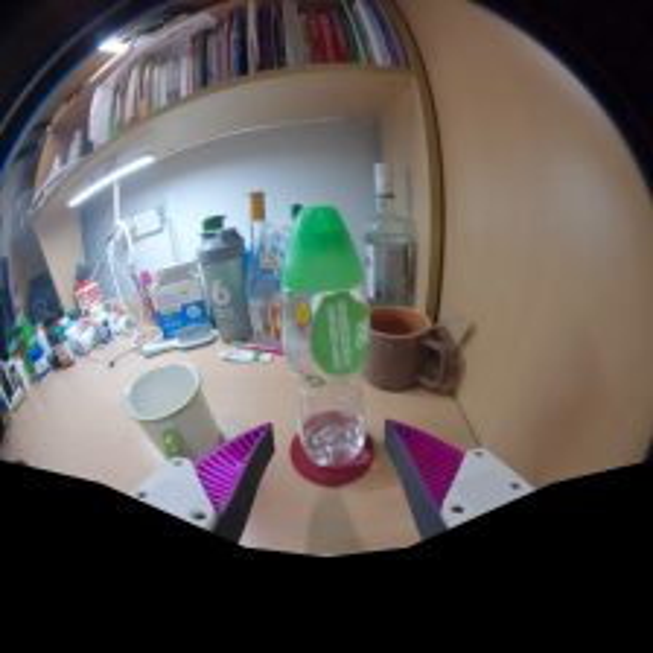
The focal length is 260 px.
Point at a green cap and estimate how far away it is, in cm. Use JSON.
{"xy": [322, 257], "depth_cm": 14.9}
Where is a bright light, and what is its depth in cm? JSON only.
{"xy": [147, 158], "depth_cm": 31.3}
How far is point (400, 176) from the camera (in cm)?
39.0
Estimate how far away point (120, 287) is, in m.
0.656
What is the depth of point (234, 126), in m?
0.394
